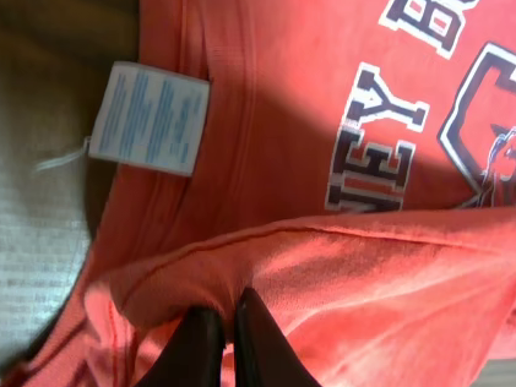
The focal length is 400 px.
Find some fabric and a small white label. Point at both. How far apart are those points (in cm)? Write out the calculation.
Fabric: at (407, 65), depth ≈ 16.7 cm
Small white label: at (148, 125), depth ≈ 13.4 cm
Offset across the image ≈ 10.6 cm
Depth offset = 16.7 - 13.4 = 3.3 cm
Straight-line distance = √(offset across the image² + depth offset²) = √(10.6² + 3.3²) = 11.1 cm
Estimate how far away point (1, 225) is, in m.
0.129
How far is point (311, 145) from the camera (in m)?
0.158
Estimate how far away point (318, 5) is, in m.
0.146
